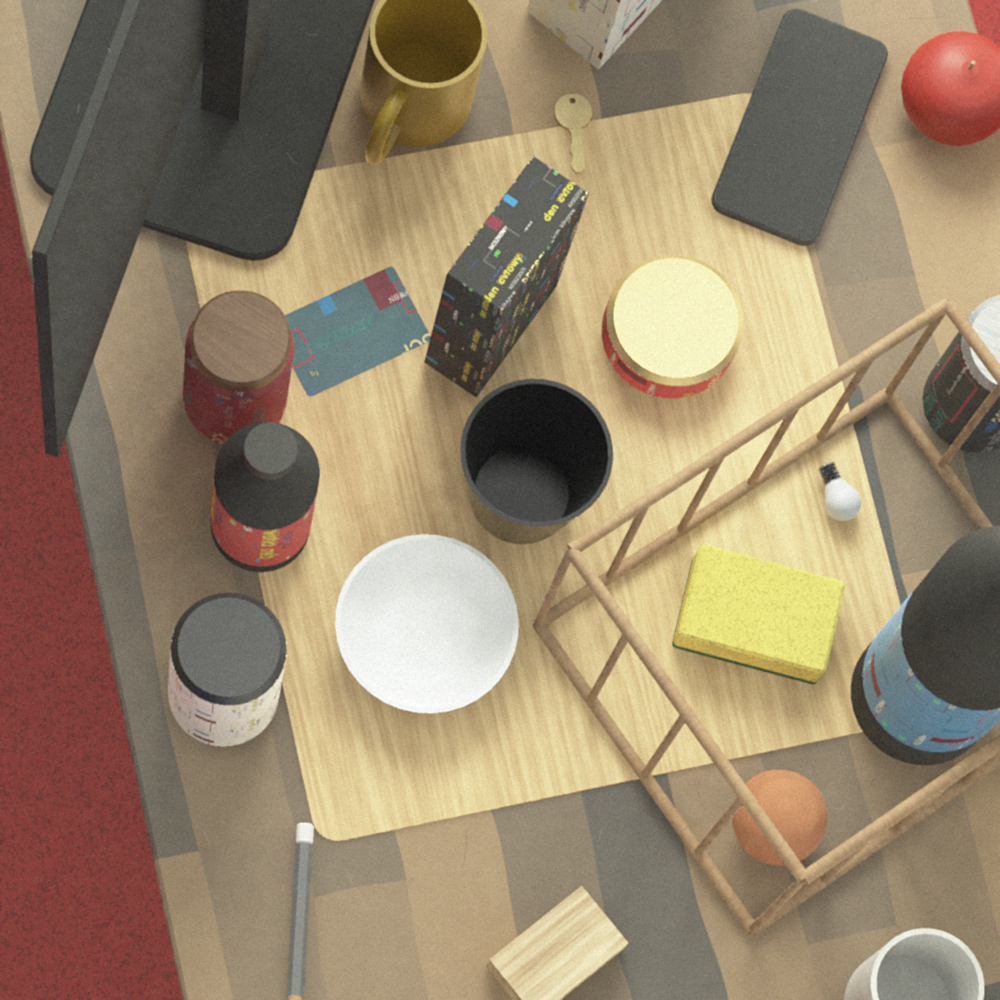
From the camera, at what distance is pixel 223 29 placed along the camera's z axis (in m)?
2.216

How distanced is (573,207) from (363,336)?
0.203 meters

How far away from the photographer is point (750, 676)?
2.293 meters

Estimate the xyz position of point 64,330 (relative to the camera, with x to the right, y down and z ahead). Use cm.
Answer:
(-23.5, -9.1, 203.5)

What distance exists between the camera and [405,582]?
89.84 inches

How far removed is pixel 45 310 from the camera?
6.388 feet

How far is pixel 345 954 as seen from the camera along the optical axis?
2.225 meters

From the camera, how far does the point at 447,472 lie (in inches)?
90.93

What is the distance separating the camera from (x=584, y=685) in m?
2.273

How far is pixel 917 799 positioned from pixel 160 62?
0.584 meters

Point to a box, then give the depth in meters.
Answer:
(504, 276), 2.168 meters

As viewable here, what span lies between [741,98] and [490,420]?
295mm

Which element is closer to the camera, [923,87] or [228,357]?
[228,357]

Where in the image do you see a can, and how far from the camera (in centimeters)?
(672, 326), 231.2 centimeters

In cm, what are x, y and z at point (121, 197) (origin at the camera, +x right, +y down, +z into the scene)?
(-21.0, -16.8, 209.6)

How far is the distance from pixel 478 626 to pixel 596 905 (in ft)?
0.609

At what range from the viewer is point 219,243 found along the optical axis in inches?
91.51

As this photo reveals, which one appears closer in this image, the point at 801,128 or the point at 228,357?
the point at 228,357
